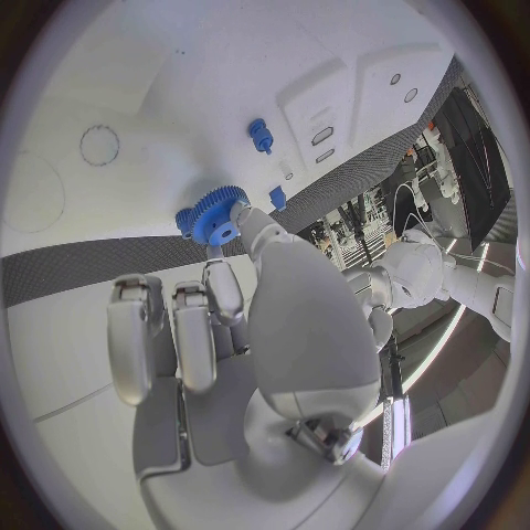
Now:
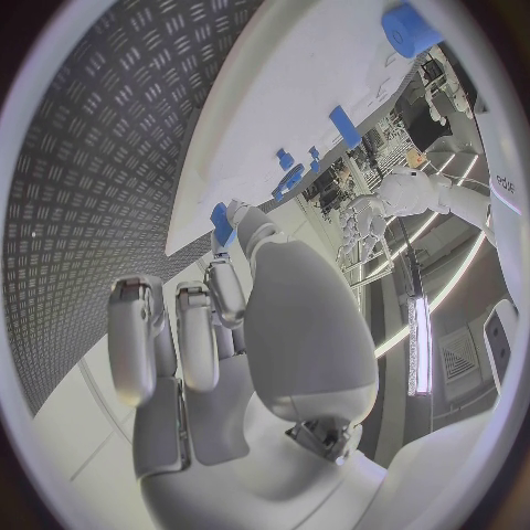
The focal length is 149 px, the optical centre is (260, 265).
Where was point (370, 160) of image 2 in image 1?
[356, 230]
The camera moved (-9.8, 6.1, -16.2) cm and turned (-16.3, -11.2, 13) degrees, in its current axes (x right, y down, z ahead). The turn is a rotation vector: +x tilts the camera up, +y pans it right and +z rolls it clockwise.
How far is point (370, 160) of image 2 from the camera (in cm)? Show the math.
Match in image 1: (356, 230)
Lens distortion: too large to triangulate
Depth by eye ≈ 62.9 cm
